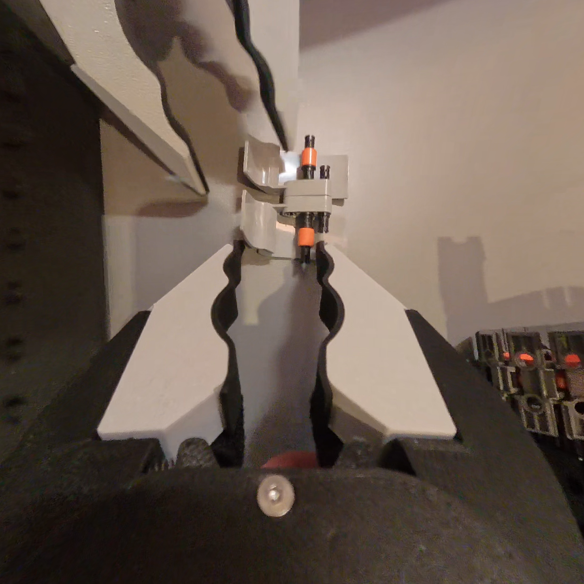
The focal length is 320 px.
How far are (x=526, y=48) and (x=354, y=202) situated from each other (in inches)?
5.98

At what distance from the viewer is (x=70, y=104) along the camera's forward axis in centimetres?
13.4

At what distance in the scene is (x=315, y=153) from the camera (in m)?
0.151

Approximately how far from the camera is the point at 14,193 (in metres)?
0.122

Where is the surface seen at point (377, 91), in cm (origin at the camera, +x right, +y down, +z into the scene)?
(4.7, -11.3, 17.4)

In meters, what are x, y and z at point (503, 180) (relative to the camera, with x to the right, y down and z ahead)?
(0.118, -0.064, 0.180)

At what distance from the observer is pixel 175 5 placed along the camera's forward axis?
16.0 centimetres

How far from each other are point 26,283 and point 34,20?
88mm

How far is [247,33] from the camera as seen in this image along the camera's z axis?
4.12 inches

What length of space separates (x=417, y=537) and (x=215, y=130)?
0.171 metres

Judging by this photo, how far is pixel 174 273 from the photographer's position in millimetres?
148

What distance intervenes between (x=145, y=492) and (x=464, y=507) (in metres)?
0.049

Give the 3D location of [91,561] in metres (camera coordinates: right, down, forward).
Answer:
(-0.027, 0.036, 0.044)

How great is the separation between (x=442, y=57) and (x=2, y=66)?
0.222m

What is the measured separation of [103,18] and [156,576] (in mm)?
135

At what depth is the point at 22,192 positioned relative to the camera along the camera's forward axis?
0.123 m

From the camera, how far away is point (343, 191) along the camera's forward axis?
0.522 feet

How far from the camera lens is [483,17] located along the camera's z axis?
18.9cm
